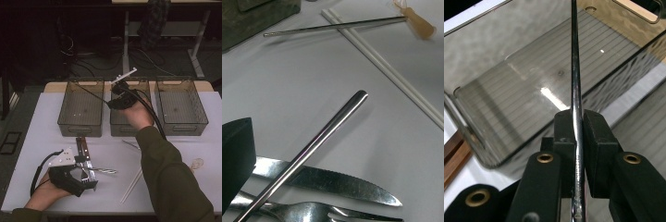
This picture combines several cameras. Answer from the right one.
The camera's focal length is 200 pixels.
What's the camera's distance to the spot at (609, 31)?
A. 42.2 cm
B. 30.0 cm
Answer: B
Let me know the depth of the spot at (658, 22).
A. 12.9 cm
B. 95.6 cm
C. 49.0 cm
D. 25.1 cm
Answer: D
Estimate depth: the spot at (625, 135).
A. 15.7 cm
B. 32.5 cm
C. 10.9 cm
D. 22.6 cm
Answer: D
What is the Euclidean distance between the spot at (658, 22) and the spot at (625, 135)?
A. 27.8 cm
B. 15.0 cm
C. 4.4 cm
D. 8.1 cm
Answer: B
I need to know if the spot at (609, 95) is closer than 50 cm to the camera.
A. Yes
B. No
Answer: A
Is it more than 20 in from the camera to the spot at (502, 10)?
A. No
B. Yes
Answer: A
